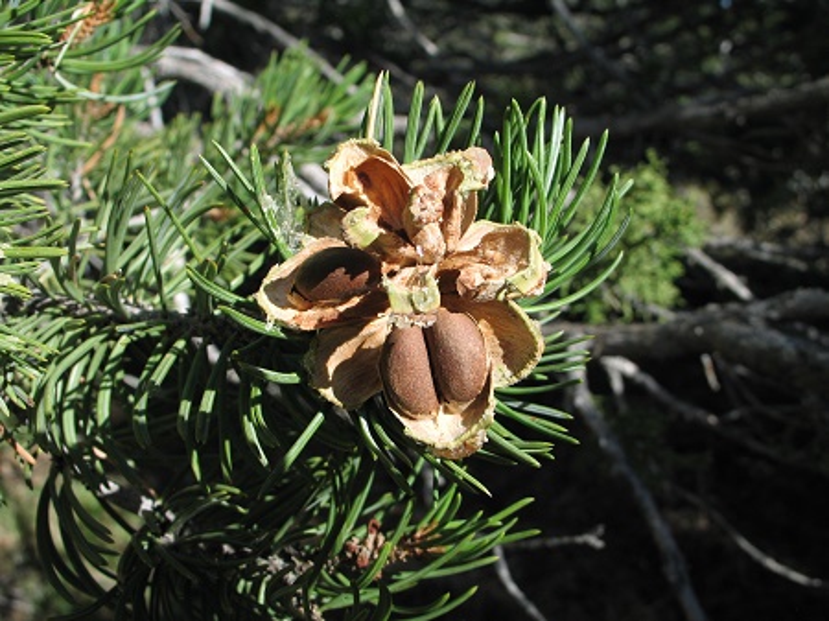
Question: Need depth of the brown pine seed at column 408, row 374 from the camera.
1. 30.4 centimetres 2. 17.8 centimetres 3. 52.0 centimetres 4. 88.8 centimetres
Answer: 2

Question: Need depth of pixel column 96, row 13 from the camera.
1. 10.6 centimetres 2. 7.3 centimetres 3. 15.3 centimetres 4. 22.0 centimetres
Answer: 4

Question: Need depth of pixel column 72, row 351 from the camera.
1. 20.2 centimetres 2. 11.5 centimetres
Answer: 1

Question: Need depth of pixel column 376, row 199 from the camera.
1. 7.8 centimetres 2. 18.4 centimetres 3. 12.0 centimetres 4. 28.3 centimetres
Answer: 2

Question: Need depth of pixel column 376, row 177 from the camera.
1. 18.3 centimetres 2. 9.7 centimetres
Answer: 1

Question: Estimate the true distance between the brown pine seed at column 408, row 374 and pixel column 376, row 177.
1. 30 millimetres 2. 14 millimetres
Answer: 1

